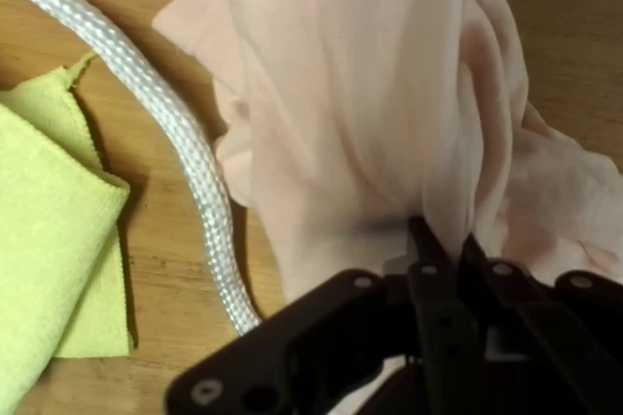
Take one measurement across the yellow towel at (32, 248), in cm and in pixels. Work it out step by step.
Physical span ≈ 15.6 cm
Opposite edges: (32, 79), (32, 383)
Span in the image = 383 − 79 = 304 px
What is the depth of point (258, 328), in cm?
10.3
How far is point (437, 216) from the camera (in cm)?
15.5
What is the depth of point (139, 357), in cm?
27.4
